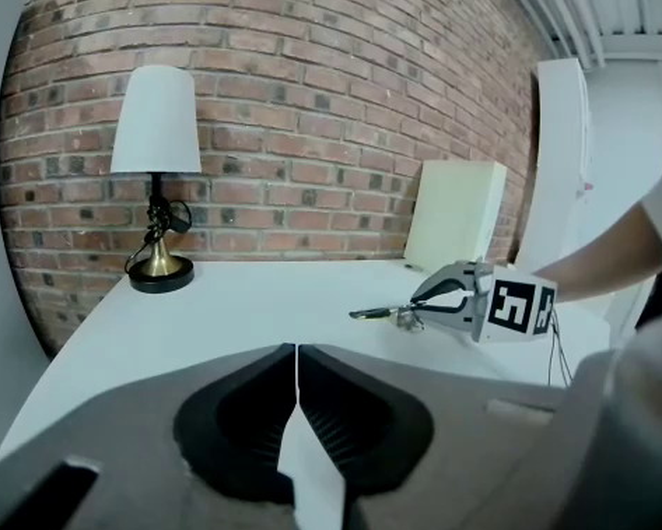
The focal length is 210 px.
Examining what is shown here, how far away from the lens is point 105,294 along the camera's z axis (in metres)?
0.37

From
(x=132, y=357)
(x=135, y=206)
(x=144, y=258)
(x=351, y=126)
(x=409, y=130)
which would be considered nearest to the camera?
(x=132, y=357)

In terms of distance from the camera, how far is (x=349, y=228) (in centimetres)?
59.0

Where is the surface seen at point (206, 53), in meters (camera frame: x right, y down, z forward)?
(-0.246, -0.445, 0.266)

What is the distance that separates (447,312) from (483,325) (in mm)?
56

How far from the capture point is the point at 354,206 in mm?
569

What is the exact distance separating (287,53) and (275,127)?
18.7 centimetres

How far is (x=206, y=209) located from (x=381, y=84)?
1.845 ft

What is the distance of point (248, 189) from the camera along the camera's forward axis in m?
0.43

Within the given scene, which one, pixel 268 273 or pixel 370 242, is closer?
pixel 268 273

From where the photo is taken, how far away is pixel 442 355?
0.30m

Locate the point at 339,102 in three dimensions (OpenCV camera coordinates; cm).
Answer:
(3.3, -39.5, 43.5)

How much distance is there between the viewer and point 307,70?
1.217 ft

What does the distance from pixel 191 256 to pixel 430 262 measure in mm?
647

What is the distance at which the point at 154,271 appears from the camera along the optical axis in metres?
0.31

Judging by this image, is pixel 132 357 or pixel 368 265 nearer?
pixel 132 357

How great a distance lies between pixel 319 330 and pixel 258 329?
92 millimetres

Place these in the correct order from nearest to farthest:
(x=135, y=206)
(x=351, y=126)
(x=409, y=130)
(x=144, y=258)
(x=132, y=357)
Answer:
(x=132, y=357) → (x=135, y=206) → (x=144, y=258) → (x=351, y=126) → (x=409, y=130)

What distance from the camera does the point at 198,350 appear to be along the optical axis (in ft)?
0.75

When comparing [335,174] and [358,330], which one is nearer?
[358,330]

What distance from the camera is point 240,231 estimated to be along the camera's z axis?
0.47 m

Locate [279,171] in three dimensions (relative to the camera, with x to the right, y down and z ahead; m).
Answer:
(-0.116, -0.217, 0.447)

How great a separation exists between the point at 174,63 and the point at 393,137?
0.58 m
